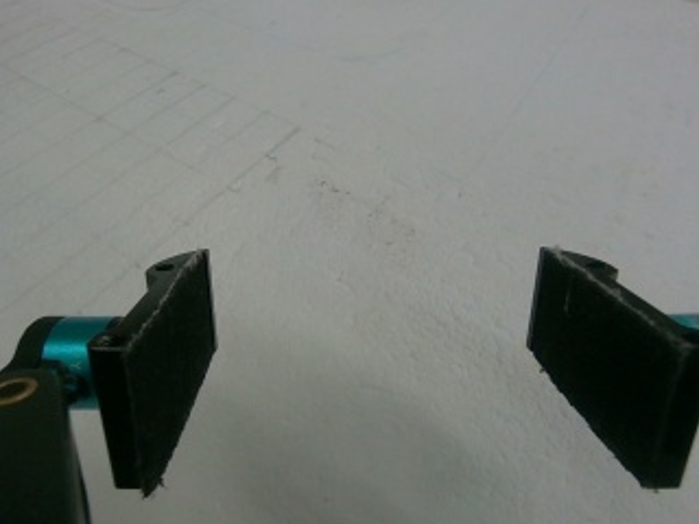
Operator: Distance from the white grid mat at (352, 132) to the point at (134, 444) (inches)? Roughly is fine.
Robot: 7
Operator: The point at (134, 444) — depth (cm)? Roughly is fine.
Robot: 7
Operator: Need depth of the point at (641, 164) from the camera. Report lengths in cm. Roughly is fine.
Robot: 21
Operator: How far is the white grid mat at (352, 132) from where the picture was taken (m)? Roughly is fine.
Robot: 0.21
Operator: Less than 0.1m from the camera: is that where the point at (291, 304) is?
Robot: No.
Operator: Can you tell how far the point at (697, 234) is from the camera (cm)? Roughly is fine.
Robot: 19
